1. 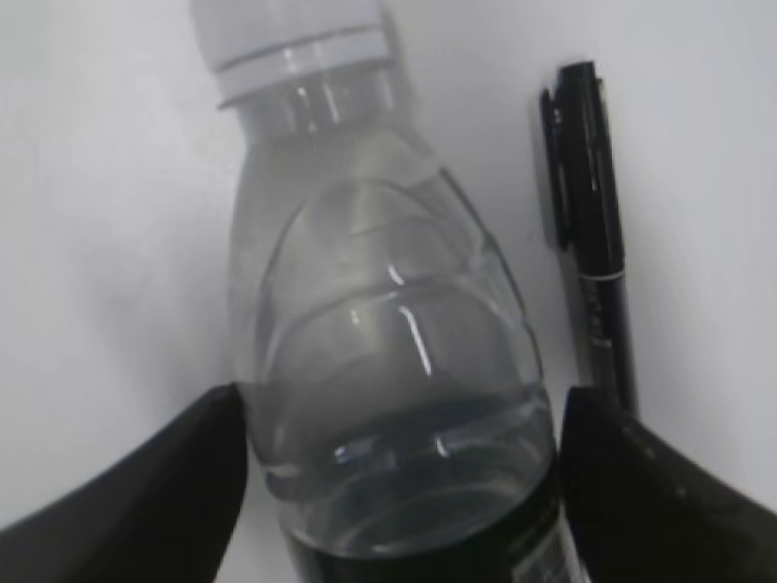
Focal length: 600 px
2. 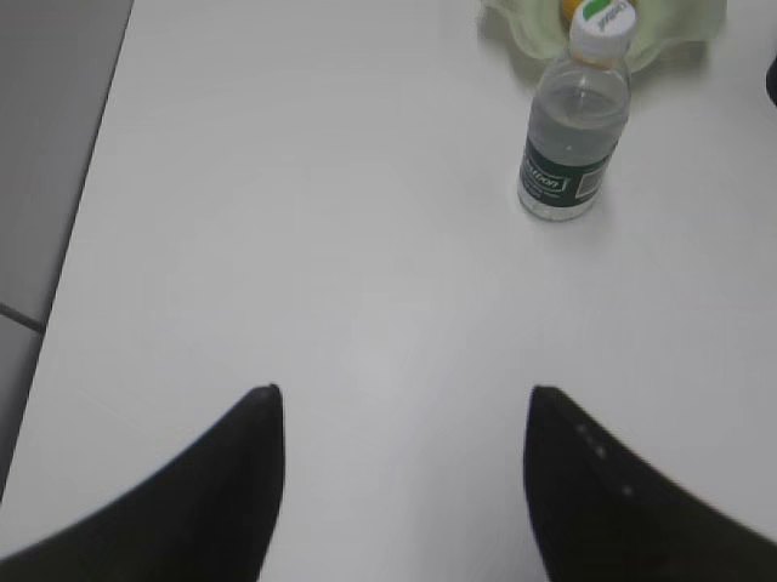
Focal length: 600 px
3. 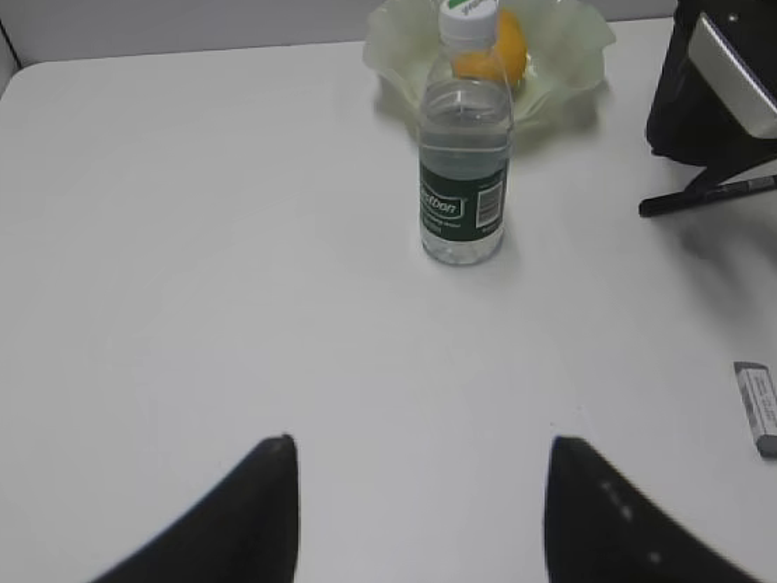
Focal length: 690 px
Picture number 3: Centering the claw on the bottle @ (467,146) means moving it 33 millimeters right and 16 millimeters up.
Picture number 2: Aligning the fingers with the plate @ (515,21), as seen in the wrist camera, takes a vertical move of 90 millimeters up.
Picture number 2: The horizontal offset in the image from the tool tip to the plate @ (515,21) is 97 millimeters right.
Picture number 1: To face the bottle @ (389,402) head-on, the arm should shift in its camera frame up.
